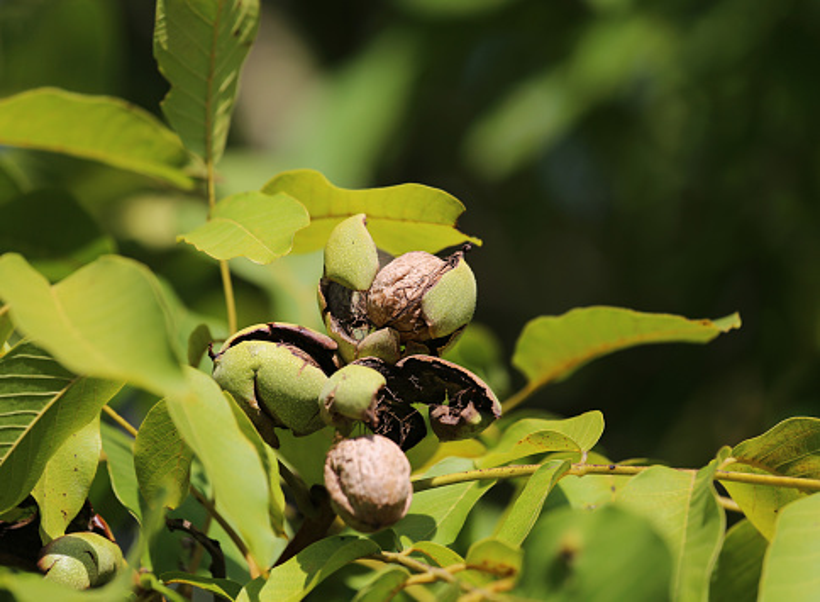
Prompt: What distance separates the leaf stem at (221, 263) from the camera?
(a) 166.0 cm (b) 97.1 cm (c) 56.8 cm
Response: c

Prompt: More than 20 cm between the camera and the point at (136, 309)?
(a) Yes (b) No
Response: a

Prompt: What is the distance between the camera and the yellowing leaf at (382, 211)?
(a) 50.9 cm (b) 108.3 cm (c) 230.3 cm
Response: a

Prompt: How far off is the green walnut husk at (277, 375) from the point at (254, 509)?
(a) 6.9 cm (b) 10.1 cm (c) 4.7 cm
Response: a

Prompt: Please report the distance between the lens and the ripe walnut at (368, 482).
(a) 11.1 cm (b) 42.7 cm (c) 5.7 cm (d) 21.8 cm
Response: b

